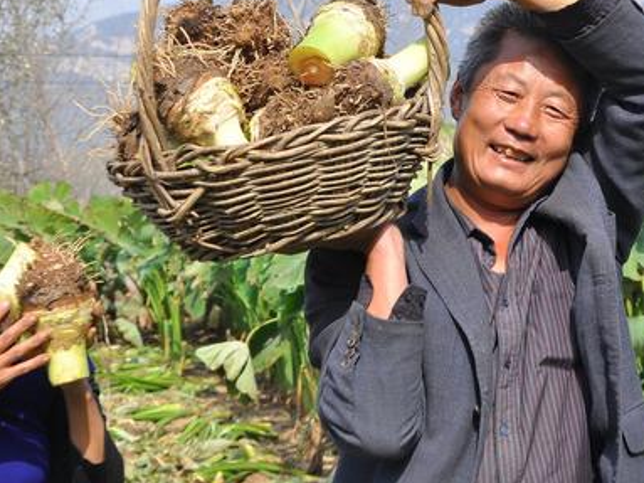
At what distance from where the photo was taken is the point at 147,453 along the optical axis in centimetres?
438

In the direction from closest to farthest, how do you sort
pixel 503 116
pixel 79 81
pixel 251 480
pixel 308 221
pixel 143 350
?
pixel 308 221, pixel 503 116, pixel 251 480, pixel 143 350, pixel 79 81

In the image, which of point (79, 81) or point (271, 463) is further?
point (79, 81)

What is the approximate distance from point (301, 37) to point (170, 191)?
39 centimetres

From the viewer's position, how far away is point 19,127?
12.8 metres

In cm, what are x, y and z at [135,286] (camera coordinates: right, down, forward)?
(-123, 30, 656)

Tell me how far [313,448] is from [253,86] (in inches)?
115

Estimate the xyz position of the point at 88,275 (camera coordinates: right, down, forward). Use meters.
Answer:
(-0.36, 0.05, 1.53)

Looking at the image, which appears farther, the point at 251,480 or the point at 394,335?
the point at 251,480

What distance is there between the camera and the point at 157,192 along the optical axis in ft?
3.99

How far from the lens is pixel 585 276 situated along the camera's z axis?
144 centimetres

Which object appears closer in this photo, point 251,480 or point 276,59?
point 276,59

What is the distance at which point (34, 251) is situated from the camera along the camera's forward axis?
1.51 m

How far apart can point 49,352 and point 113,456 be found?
30 cm

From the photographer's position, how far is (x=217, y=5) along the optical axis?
1.49m

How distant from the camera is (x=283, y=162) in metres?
1.16

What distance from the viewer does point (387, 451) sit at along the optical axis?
132 cm

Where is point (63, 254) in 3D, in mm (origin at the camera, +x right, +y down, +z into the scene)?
(-392, 20, 1502)

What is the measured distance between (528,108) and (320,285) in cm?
40

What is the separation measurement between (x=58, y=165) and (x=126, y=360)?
7765 mm

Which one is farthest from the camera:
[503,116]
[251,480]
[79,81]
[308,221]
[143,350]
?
[79,81]

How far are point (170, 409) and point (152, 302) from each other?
1456mm

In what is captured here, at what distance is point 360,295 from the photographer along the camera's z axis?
1.40 metres
